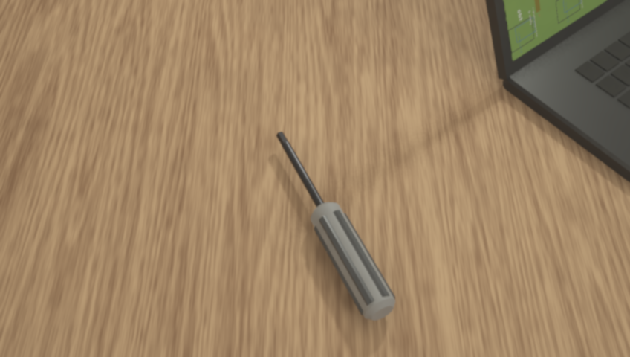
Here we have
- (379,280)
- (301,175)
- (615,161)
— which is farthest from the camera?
(615,161)

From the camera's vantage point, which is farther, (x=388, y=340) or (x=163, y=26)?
(x=163, y=26)

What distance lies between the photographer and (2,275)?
1.303 feet

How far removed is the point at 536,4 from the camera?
19.96 inches

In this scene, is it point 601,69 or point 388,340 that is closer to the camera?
point 388,340

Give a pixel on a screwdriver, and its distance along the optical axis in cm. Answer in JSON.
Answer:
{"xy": [345, 249], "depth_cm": 39.9}

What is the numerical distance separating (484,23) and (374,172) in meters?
0.19

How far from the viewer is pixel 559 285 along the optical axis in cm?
41.7

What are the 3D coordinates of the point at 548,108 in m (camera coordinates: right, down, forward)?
(0.167, -0.050, 0.492)

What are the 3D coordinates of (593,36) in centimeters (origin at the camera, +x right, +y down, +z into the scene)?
(21.9, -11.2, 54.3)

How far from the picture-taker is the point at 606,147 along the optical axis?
0.47m

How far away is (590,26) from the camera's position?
550mm

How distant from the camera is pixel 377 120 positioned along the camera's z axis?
0.49 m

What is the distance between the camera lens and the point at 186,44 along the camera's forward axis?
0.53 m

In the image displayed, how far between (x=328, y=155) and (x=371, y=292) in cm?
11.8

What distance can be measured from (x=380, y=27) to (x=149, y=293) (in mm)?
284

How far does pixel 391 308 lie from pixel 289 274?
6.5 centimetres

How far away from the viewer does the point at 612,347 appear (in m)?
0.39
